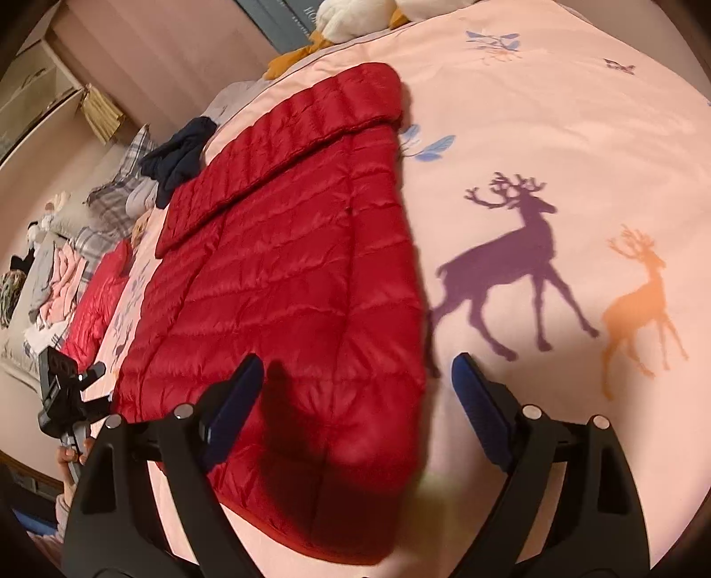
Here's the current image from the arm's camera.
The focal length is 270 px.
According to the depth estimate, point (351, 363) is 0.114 m from the camera.
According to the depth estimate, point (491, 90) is 0.203 m from the camera.
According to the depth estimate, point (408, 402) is 0.098 m from the camera.
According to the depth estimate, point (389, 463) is 0.087 m from the camera.
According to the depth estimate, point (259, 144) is 0.287 m from the camera.
